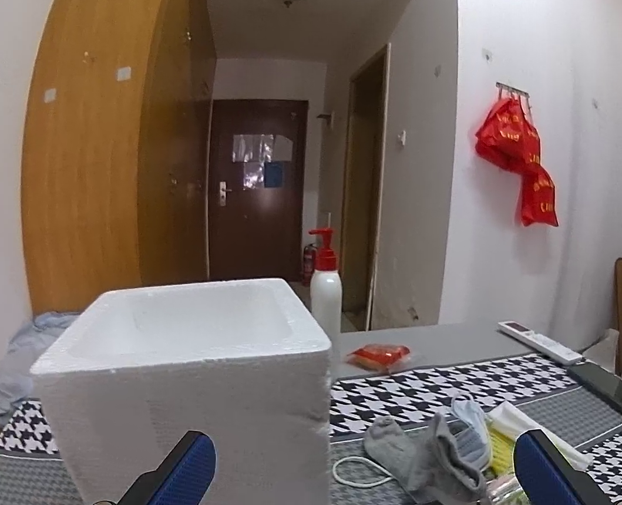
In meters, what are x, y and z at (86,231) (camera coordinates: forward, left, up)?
(1.289, 0.925, 0.133)

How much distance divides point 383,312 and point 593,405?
182.3cm

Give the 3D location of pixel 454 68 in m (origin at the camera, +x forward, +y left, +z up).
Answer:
(1.374, -0.587, 0.850)

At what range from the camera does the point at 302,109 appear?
380.5cm

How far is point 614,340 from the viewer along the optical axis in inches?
63.02

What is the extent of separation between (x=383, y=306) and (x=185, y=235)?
1475mm

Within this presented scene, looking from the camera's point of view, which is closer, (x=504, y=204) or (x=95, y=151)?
(x=95, y=151)

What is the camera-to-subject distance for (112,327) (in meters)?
0.267

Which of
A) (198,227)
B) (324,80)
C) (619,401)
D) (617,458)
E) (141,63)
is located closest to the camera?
(617,458)

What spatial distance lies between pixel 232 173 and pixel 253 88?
97.7cm

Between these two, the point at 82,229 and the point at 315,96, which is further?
the point at 315,96

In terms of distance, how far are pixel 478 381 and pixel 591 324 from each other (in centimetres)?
199.0

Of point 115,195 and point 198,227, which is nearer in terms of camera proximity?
point 115,195

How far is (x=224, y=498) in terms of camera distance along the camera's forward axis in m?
0.185

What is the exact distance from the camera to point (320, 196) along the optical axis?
3849 mm

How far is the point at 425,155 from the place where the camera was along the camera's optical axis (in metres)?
1.663

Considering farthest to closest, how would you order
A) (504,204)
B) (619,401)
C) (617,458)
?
(504,204), (619,401), (617,458)

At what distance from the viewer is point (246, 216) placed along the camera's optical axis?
3.891 m

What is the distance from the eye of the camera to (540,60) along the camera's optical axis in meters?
1.390

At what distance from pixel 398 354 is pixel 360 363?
59 millimetres

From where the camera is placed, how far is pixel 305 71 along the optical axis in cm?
374.9

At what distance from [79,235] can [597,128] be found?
2.625 m

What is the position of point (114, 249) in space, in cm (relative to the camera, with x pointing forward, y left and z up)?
(132.4, 79.9, 5.0)
